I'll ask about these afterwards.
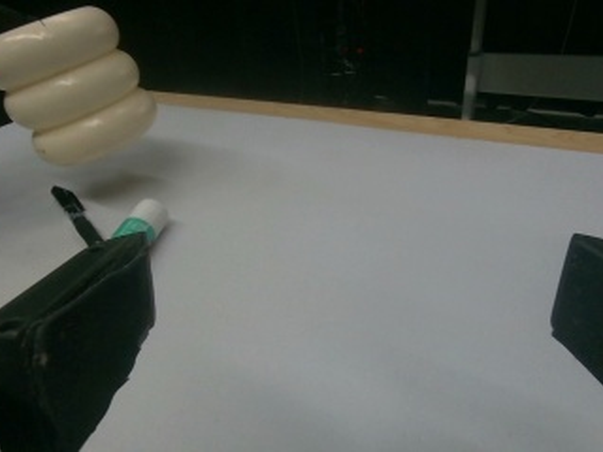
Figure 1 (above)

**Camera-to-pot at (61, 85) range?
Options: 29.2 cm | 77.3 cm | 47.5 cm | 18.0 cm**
29.2 cm

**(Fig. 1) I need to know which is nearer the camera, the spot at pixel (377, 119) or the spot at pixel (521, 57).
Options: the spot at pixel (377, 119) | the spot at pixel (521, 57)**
the spot at pixel (377, 119)

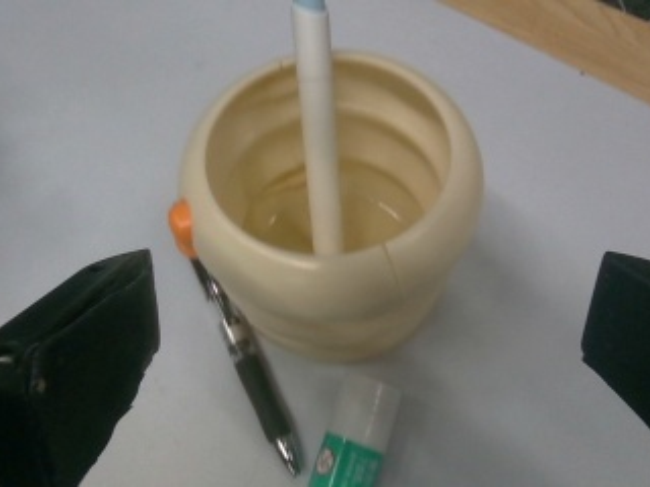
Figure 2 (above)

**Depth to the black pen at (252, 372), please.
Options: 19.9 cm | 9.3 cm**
19.9 cm

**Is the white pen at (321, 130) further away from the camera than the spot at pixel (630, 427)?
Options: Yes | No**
No

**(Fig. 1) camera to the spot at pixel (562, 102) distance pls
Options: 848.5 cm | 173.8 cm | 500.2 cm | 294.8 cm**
173.8 cm

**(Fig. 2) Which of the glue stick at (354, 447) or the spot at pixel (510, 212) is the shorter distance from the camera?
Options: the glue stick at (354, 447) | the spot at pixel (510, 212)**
the glue stick at (354, 447)

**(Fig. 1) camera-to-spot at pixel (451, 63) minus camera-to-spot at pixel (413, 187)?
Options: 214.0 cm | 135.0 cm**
135.0 cm

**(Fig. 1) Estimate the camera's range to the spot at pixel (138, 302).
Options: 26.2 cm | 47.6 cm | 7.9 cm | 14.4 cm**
7.9 cm

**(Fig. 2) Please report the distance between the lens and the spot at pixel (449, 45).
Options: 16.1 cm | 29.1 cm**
29.1 cm

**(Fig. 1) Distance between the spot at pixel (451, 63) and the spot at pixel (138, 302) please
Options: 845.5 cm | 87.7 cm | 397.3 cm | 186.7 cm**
186.7 cm

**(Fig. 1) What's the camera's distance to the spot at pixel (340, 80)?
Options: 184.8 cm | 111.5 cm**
184.8 cm

